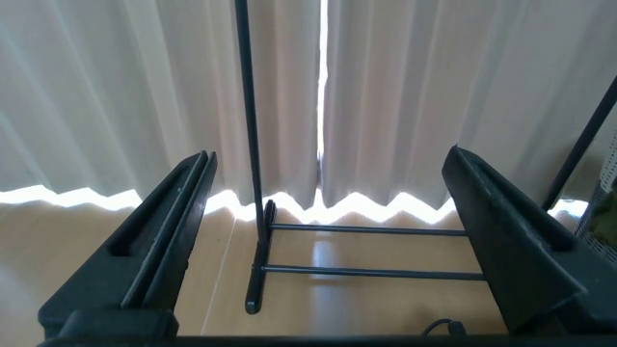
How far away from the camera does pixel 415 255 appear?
3.097 feet

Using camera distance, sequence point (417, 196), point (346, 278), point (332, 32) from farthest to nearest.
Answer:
point (417, 196) > point (346, 278) > point (332, 32)

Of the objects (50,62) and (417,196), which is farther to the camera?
(417,196)

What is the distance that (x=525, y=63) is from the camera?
2.572 ft

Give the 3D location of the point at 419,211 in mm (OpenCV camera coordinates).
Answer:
(392, 133, 1073)

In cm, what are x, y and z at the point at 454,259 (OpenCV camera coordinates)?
(44.5, 26.0, 93.0)

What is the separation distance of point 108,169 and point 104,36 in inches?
17.88

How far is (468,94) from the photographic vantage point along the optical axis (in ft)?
2.720

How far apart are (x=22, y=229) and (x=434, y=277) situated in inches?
51.30

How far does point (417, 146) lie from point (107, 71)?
0.903 meters

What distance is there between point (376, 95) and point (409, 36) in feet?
0.552

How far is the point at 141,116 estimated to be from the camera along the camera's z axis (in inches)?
36.96

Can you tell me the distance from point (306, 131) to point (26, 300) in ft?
2.913

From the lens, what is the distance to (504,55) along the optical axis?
0.777m

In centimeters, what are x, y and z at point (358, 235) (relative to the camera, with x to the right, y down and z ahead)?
(16.9, 20.2, 100.7)

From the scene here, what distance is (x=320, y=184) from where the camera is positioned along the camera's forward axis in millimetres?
1045

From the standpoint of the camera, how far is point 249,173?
1020 millimetres

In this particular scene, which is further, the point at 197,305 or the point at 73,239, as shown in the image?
the point at 73,239

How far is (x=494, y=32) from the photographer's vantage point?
73.4 cm

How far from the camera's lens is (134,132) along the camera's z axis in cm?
96.7

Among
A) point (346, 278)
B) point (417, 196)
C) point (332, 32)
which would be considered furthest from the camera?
point (417, 196)

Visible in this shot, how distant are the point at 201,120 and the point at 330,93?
0.387 metres

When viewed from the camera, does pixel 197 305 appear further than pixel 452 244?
No
